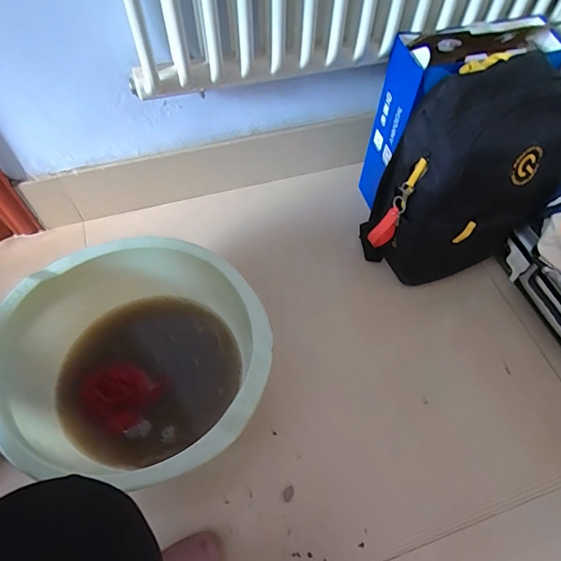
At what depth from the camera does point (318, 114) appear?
0.891m

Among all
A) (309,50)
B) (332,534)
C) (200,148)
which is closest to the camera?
(332,534)

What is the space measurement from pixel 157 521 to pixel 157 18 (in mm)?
726

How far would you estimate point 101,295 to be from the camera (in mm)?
690

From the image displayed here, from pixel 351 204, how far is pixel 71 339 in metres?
0.657

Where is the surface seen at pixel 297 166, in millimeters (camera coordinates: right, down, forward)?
(40, -263, 963)

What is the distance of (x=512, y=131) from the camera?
1.876 feet

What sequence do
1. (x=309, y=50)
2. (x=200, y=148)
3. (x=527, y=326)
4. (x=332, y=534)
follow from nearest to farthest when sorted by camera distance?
(x=332, y=534), (x=309, y=50), (x=527, y=326), (x=200, y=148)

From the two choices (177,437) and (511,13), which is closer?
(177,437)

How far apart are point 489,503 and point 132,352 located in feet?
2.008

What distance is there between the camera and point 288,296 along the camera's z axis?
1.066 meters

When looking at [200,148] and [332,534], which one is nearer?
[332,534]

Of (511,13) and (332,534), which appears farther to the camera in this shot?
(511,13)

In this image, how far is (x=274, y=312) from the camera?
1074mm

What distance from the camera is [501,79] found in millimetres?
585

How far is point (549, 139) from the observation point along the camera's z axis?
0.604 meters

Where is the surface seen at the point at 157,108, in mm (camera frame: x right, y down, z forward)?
(-221, -308, 764)

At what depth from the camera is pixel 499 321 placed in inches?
30.80

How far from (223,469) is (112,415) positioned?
18.9 centimetres

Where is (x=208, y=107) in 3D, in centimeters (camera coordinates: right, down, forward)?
(-13.4, -32.0, 78.4)

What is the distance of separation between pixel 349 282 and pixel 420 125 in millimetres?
486

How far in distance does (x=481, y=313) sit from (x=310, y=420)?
1.318 ft

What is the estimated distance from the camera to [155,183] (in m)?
0.875
